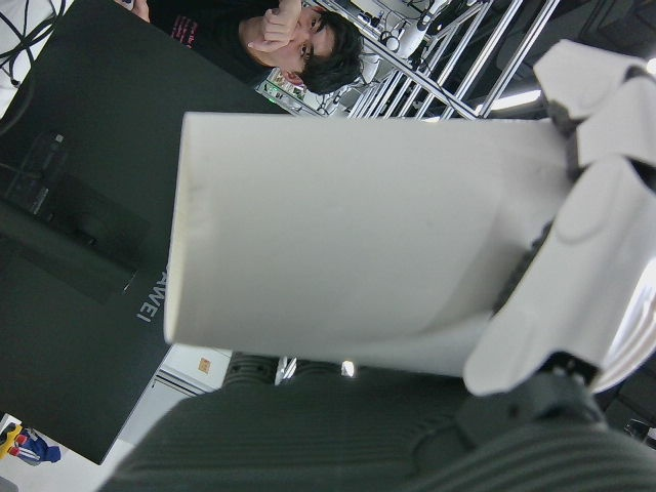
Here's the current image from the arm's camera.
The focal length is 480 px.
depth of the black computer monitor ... 53 cm
